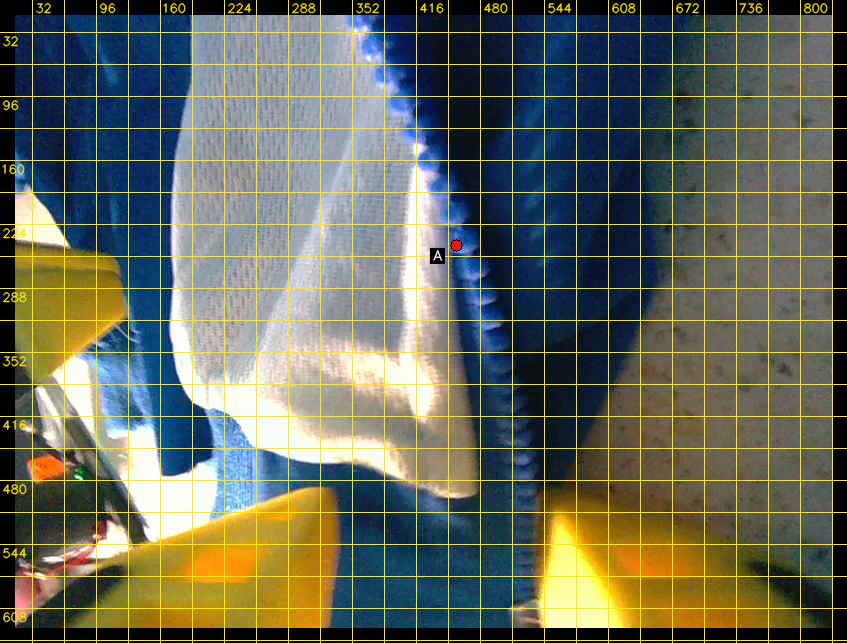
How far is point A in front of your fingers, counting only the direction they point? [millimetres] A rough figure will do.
5 millimetres
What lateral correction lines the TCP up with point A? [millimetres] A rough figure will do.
right: 3 millimetres
